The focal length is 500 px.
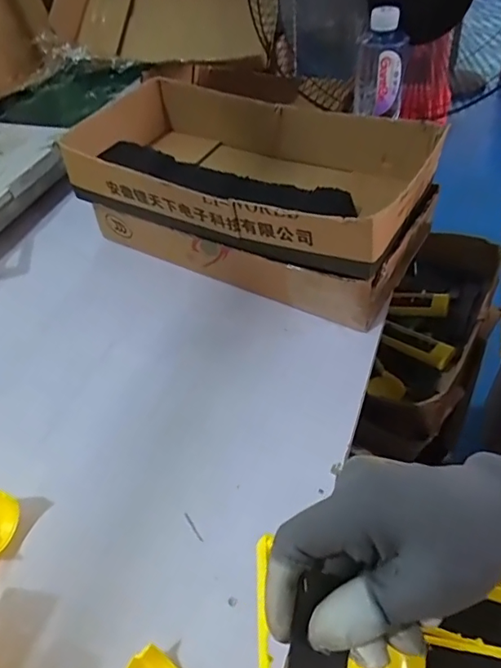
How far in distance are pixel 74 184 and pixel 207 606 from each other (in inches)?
19.98

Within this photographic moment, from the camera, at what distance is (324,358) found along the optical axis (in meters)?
0.533

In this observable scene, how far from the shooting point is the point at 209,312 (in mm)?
603

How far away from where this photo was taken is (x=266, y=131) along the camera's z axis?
683 mm

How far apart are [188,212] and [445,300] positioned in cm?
48.4

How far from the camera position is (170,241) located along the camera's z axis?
0.619m

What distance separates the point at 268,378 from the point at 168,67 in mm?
749

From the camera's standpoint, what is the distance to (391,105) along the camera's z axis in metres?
0.656

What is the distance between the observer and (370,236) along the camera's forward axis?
17.99 inches

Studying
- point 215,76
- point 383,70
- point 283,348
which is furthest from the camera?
point 215,76

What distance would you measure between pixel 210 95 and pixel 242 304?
1.017 ft

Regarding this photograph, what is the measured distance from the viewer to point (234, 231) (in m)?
0.536

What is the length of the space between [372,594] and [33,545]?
316 mm

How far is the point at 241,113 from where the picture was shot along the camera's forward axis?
68.7 cm

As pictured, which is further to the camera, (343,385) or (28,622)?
(343,385)

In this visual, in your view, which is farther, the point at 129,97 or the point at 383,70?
the point at 129,97

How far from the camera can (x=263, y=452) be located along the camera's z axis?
18.36 inches

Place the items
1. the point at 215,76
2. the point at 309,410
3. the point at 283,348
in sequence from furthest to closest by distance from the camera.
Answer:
the point at 215,76 → the point at 283,348 → the point at 309,410

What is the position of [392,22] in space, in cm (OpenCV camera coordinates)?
(16.9, -36.9, 59.4)

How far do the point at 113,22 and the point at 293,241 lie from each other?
0.823 meters

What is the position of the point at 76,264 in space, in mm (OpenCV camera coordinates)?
(-241, -95, 694)

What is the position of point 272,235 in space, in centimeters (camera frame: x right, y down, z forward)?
(2.3, -10.0, 51.2)

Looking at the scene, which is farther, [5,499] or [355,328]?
[355,328]
